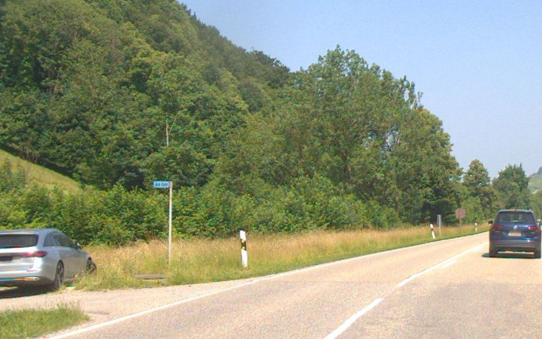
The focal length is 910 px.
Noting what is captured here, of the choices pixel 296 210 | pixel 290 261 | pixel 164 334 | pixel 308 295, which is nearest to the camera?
pixel 164 334

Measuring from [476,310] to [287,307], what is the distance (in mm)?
3243

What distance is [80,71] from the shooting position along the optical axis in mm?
75483

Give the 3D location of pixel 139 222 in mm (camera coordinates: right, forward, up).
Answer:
(-7583, 54598, -2945)

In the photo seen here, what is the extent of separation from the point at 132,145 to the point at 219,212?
15552 millimetres

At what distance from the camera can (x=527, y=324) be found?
12.7 meters

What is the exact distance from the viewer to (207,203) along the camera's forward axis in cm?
6027

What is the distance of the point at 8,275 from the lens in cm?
2144

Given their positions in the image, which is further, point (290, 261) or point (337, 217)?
point (337, 217)

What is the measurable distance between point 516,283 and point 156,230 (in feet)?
123

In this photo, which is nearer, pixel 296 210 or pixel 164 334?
pixel 164 334

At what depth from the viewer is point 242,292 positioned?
18722 mm

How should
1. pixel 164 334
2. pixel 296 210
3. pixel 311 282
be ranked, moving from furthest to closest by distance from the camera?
pixel 296 210
pixel 311 282
pixel 164 334

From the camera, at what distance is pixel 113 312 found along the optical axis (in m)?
16.1

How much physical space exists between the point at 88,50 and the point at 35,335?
66.1 metres

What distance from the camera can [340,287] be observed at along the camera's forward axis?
19.6 metres

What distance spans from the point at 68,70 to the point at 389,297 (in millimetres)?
63842

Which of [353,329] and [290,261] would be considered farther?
[290,261]

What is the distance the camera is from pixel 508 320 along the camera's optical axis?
1331cm

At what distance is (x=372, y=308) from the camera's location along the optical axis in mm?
15262

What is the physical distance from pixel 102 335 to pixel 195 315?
2.70 meters

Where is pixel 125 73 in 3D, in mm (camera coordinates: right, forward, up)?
(-11827, 77743, 7463)

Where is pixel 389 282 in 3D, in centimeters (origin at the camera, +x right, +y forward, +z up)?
(271, 2070, -247)
